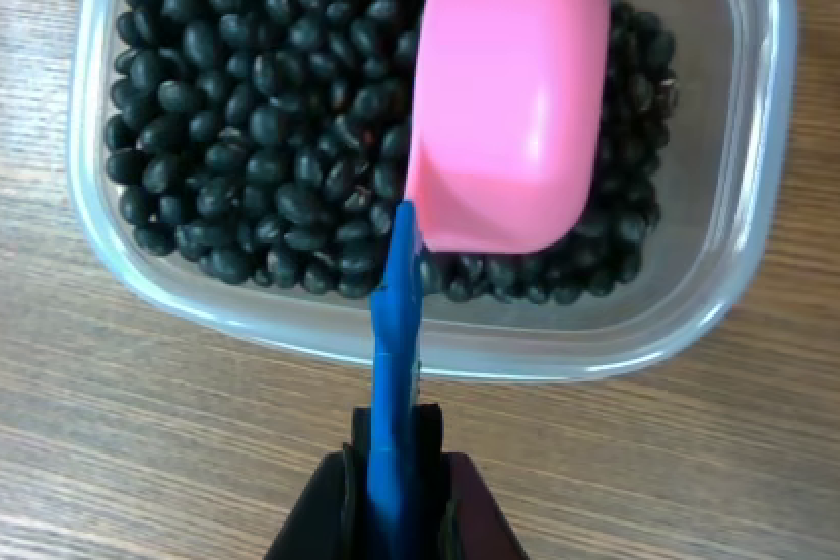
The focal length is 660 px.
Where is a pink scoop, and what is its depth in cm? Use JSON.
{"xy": [518, 3], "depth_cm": 13.2}
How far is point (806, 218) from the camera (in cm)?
20.4
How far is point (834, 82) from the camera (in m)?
0.202
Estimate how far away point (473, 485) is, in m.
0.080
